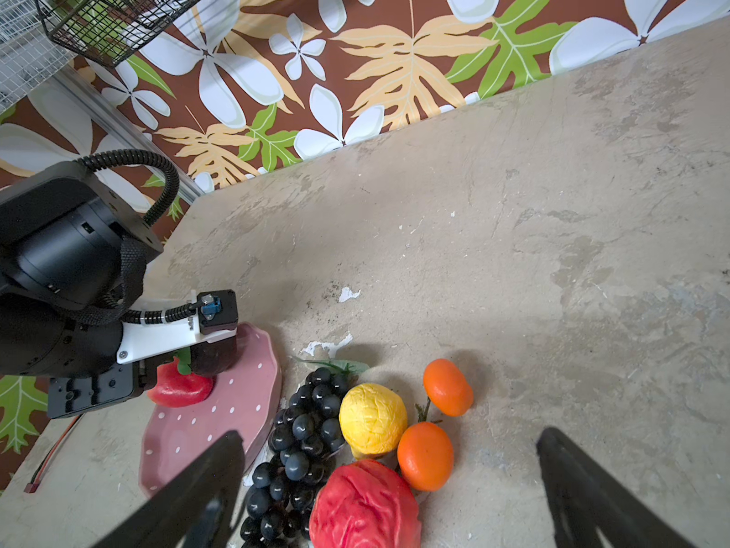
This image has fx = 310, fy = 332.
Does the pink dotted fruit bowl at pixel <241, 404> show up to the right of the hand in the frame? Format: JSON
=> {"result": false}
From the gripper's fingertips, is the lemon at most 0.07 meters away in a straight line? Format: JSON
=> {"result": false}
